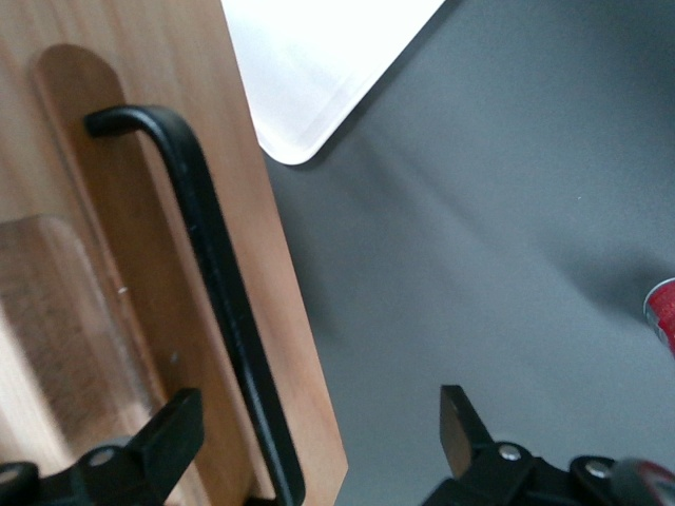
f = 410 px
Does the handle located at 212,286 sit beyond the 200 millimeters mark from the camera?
no
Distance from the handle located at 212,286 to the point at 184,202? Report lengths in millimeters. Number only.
25
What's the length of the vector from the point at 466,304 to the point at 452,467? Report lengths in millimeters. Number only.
261
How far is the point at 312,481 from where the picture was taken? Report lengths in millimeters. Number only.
216
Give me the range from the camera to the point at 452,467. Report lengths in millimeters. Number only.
123
